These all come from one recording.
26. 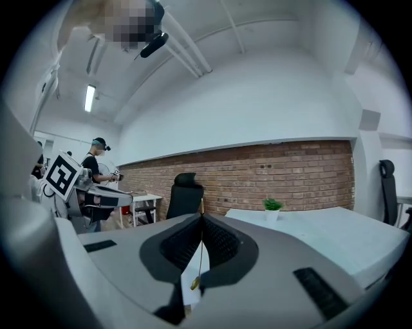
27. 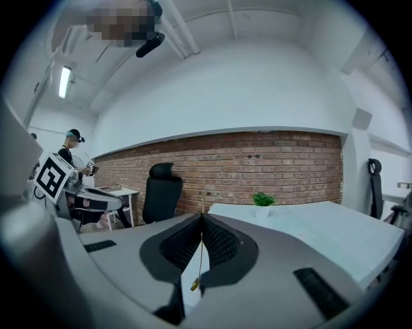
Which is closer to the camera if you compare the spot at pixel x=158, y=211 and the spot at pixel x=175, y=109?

The spot at pixel x=158, y=211, I think.

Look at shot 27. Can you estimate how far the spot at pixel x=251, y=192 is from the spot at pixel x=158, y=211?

0.88 meters

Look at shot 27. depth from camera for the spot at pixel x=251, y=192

It's 0.80 meters away.

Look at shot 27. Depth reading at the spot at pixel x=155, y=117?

1.05 meters from the camera.

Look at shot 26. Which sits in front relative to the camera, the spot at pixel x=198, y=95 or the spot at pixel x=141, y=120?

The spot at pixel x=198, y=95, it seems.

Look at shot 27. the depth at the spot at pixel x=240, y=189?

Looks like 0.83 meters.

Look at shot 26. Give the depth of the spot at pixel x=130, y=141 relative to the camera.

2.25 meters, roughly.

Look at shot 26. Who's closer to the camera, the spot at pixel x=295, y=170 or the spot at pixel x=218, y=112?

I'd say the spot at pixel x=295, y=170.

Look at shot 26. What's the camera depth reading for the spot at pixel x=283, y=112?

About 0.73 meters from the camera.

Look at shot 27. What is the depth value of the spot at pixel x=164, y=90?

It's 1.05 meters away.

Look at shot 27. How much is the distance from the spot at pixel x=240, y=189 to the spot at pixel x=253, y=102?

Roughly 0.79 meters.

